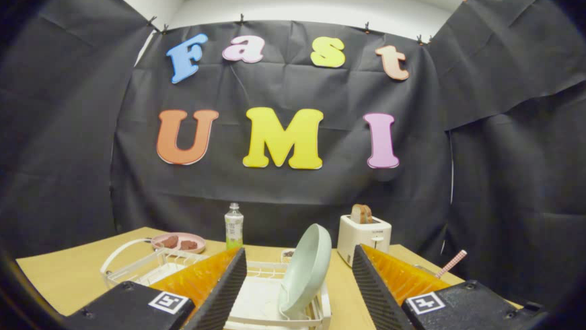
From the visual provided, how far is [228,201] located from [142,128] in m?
0.591

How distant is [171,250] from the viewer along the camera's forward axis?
1.532 ft

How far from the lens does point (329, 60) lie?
1031 mm

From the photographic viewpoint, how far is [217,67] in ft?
3.116

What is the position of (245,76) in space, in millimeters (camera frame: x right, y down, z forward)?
(-235, -494, 963)

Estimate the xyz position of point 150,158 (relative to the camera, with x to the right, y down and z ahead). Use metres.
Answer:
(-0.665, -0.034, 0.851)

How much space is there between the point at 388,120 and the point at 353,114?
18.6 centimetres

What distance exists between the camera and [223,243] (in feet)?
2.486

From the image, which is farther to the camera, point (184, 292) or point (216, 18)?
point (216, 18)

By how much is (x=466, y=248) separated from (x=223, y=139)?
4.213ft

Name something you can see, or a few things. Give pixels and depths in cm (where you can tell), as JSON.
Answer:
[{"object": "basket", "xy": [139, 262], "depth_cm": 32.9}, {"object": "dish rack", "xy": [270, 311], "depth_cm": 31.9}, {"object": "plate", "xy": [307, 267]}]

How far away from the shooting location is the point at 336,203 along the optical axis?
36.30 inches

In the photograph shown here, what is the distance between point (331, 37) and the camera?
1059mm

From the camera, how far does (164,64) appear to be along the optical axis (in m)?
0.915

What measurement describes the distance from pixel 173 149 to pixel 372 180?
3.023ft

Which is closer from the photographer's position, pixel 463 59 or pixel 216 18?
pixel 463 59

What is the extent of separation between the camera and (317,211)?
2.989ft

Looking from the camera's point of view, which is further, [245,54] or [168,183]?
[245,54]
